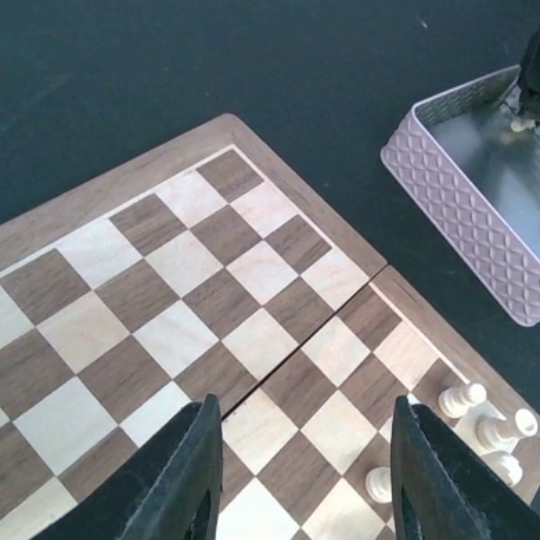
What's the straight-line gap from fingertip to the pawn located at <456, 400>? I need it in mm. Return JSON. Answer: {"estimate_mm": 213}
